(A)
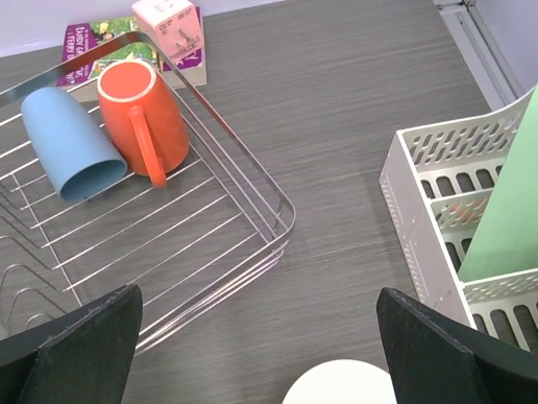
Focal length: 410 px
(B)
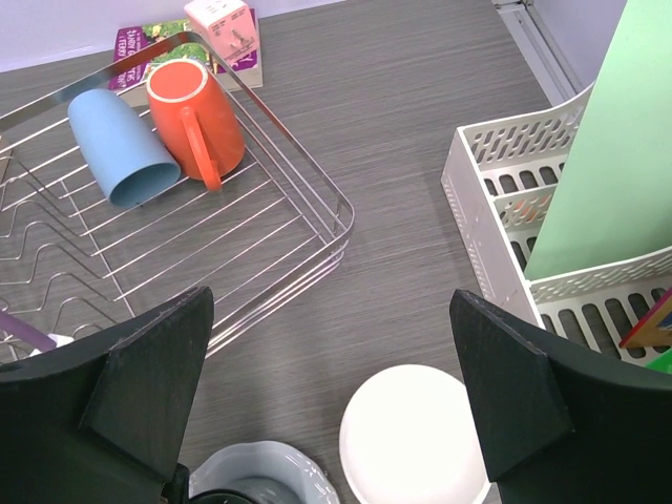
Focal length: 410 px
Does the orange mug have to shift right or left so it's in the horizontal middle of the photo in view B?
right
